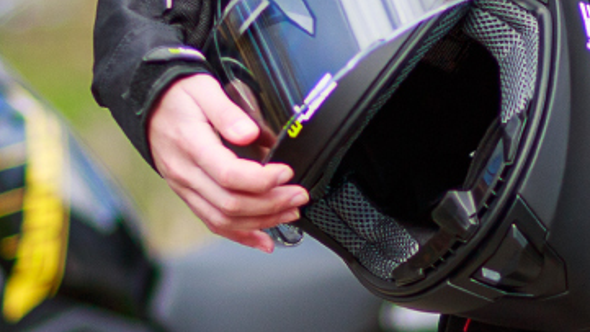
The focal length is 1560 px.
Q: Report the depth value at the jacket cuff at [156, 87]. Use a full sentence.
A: The distance between the camera and the jacket cuff at [156, 87] comes out to 1070 millimetres.
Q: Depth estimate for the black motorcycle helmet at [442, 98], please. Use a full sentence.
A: The scene depth at the black motorcycle helmet at [442, 98] is 1188 millimetres.
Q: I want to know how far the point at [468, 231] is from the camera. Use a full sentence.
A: The range from the camera to the point at [468, 231] is 1069 millimetres.
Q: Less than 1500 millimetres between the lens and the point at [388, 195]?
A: Yep.
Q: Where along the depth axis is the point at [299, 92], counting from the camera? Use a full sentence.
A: Seen from the camera, the point at [299, 92] lies at a depth of 1080 millimetres.
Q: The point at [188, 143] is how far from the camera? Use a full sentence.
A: The camera is separated from the point at [188, 143] by 1040 millimetres.
